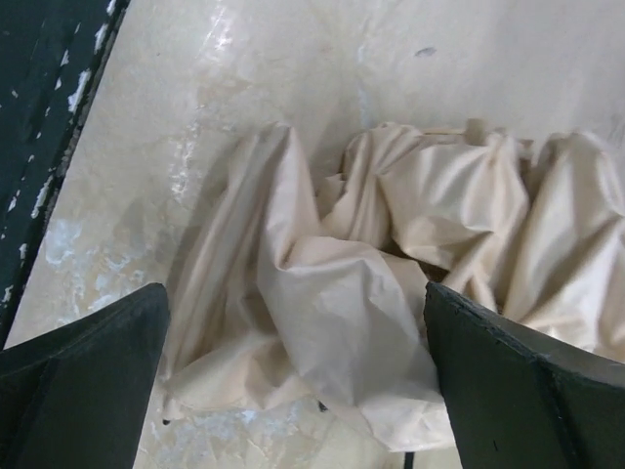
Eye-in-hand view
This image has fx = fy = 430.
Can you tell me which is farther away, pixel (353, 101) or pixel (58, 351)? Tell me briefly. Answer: pixel (353, 101)
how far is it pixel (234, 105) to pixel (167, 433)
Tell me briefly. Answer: roughly 16.7 centimeters
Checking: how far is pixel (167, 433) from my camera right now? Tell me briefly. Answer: The depth is 21.3 centimeters.
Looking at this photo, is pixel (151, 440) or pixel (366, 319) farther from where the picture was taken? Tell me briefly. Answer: That's pixel (151, 440).
